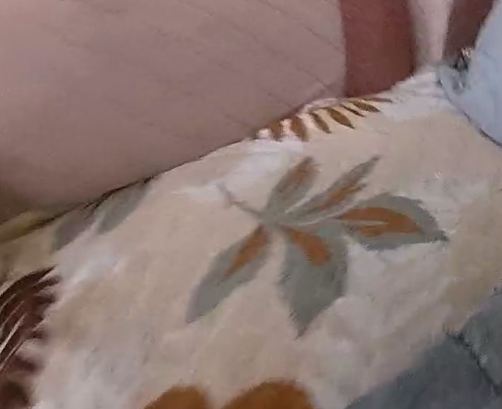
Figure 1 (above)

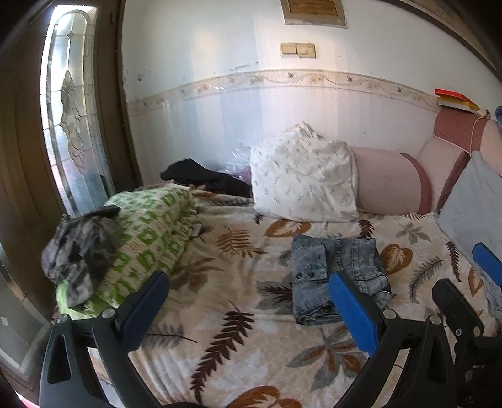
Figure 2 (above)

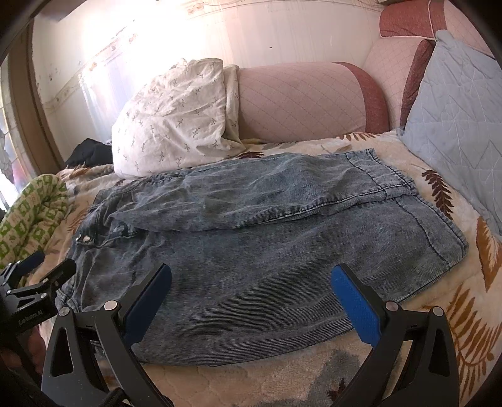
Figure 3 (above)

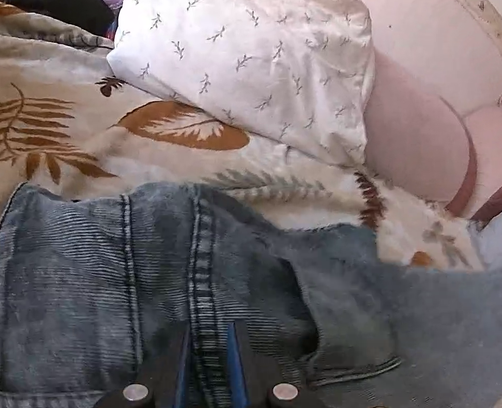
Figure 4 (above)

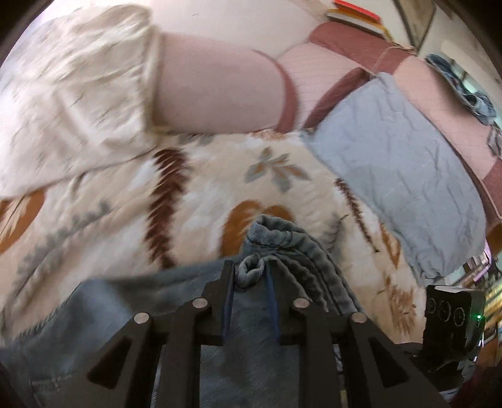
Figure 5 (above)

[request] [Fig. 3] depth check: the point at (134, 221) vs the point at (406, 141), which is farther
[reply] The point at (406, 141)
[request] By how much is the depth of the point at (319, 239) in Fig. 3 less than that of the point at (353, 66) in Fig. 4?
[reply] 25.3 centimeters
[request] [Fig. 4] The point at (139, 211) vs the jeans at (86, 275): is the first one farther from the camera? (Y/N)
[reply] Y
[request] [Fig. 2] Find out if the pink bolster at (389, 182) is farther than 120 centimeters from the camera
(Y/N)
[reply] N
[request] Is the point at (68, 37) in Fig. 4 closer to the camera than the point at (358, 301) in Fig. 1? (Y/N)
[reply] N
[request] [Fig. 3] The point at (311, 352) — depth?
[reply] Roughly 12.0 centimeters
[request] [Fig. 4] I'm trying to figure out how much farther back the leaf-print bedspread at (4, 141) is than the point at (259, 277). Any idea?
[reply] Roughly 4.6 centimeters
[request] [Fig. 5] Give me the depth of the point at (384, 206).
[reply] Roughly 41.6 centimeters
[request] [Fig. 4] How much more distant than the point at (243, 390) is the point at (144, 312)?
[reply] Roughly 4.3 centimeters
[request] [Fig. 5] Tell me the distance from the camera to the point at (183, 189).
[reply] Roughly 25.1 centimeters
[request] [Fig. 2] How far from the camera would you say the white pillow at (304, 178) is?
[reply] Roughly 61.8 centimeters
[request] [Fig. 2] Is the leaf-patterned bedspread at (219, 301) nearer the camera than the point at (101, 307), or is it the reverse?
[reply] The point at (101, 307)
